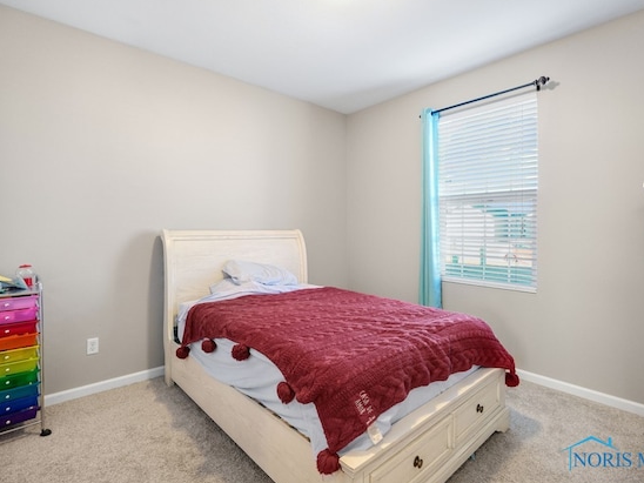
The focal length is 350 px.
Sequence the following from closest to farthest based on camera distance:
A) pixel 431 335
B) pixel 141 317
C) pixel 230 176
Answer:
pixel 431 335, pixel 141 317, pixel 230 176

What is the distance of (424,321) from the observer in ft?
6.34

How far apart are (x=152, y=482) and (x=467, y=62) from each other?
3.51 metres

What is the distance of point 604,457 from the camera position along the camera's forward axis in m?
1.81

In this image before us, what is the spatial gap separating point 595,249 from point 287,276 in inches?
90.3

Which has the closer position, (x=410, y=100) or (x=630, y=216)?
(x=630, y=216)

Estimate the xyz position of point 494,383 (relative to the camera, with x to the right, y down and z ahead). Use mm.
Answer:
(968, 801, 1965)

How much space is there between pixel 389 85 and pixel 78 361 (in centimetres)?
343

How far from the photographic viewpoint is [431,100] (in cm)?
328

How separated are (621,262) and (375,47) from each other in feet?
7.48

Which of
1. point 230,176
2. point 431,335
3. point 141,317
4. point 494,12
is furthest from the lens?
point 230,176

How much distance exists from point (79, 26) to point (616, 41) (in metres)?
3.61

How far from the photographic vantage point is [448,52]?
8.92 ft

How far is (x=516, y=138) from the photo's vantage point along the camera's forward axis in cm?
278

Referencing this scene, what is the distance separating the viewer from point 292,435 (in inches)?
56.8

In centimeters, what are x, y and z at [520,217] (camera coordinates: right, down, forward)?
(157, -19, 278)

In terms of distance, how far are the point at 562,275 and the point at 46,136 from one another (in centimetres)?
372

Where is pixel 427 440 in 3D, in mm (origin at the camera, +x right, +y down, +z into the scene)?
(451, 853, 1494)

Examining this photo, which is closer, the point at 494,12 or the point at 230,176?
the point at 494,12

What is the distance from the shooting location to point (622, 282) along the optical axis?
231 centimetres

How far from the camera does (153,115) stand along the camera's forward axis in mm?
2722

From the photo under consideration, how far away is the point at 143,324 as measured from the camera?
270 centimetres

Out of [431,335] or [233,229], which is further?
[233,229]
